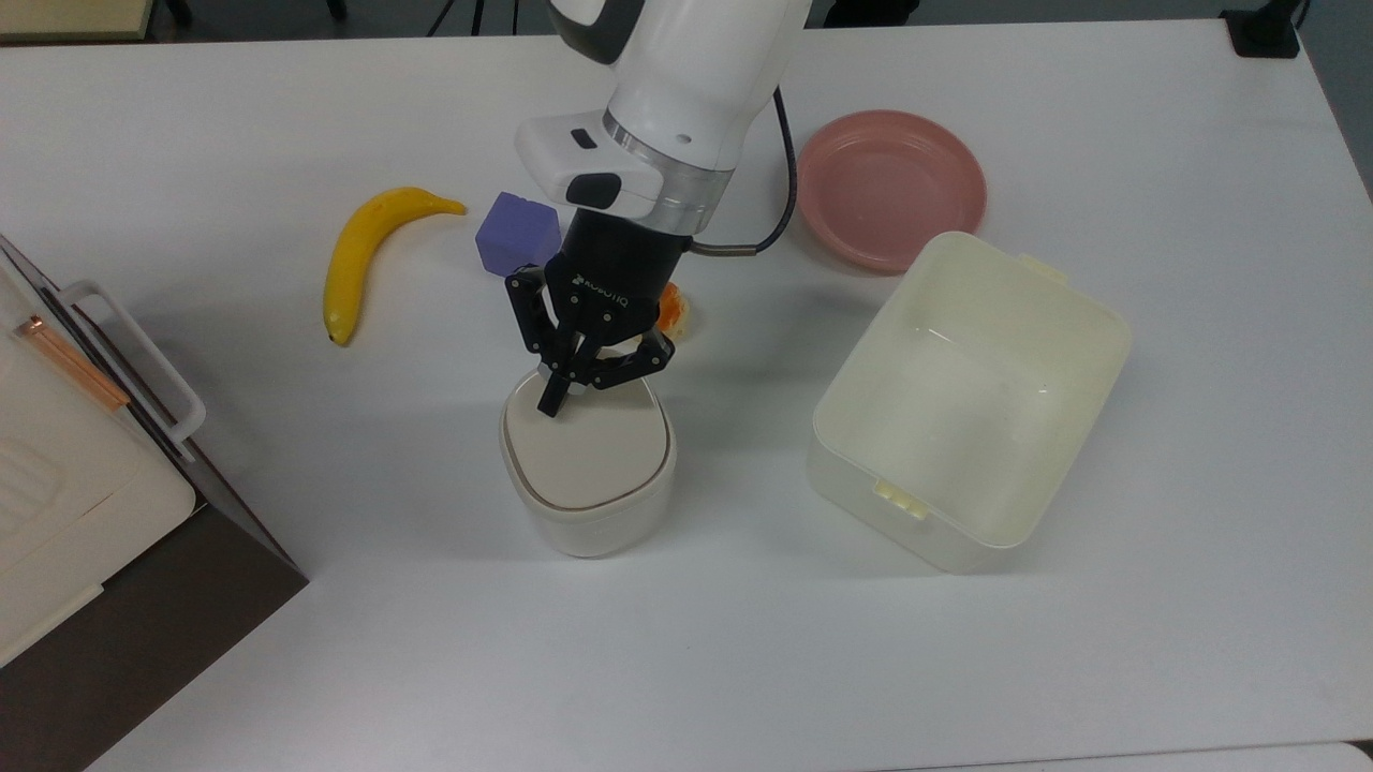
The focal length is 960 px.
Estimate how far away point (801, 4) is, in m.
0.527
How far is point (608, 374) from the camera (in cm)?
67.2
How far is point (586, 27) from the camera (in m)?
0.566
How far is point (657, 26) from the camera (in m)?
0.537
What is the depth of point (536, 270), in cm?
65.7
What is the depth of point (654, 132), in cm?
55.4
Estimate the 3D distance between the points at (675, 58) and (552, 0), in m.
0.111
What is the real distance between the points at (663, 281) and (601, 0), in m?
0.175
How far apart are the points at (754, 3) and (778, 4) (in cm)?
1.4
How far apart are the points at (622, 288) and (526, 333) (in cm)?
9.7
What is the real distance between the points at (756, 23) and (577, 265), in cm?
18.8
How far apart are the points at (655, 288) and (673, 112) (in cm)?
12.4
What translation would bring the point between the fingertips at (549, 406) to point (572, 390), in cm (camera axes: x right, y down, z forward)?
1.9, -1.2, -2.0
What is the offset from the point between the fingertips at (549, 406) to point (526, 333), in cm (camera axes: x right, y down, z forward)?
-1.1, -5.2, -3.8
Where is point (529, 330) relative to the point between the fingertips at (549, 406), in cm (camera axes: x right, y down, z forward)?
-0.9, -5.4, -4.0
